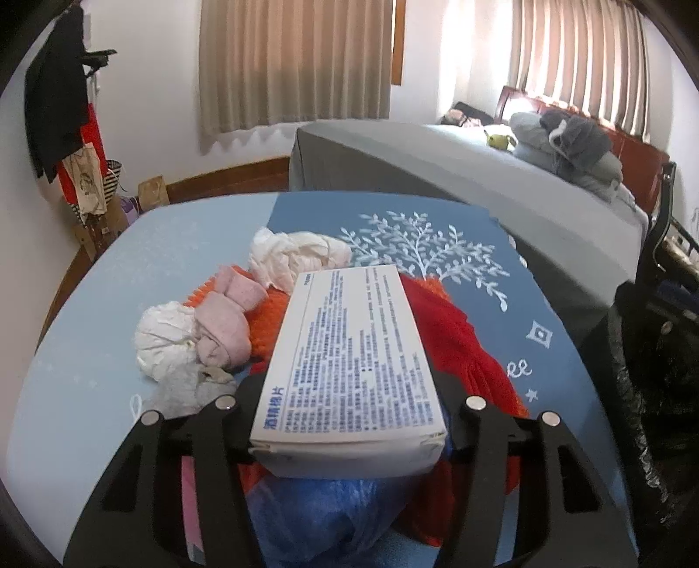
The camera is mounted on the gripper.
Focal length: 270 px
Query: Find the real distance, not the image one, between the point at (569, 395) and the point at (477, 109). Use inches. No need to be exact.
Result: 121 inches
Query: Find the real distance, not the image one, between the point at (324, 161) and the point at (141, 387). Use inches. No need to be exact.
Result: 50 inches
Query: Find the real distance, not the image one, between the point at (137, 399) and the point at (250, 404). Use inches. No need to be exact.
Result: 6 inches
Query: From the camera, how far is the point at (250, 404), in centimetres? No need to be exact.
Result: 8 centimetres
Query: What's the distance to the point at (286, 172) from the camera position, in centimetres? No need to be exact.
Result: 197 centimetres
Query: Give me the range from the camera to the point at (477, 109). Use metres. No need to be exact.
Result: 2.19 metres
